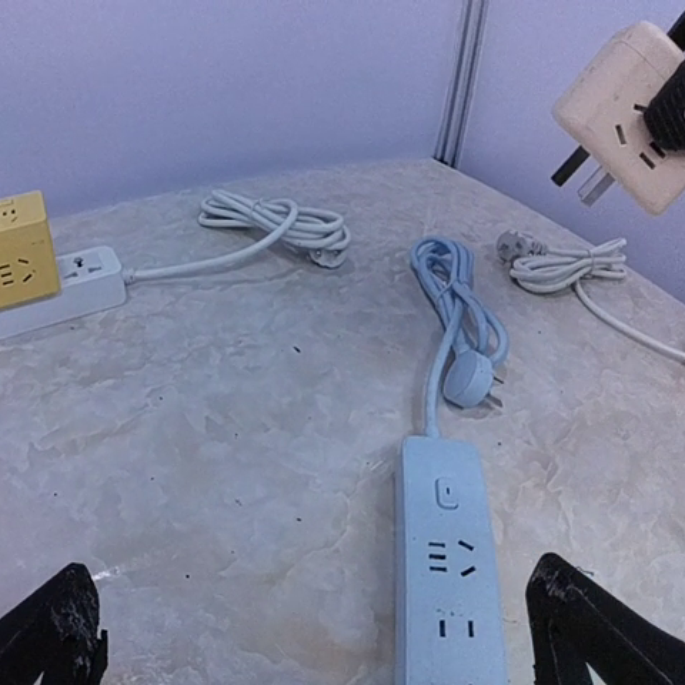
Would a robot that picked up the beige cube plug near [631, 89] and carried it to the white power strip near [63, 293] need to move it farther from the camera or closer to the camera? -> farther
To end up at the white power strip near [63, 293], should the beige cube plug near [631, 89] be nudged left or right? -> left
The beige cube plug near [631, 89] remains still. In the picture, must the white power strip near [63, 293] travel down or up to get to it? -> up
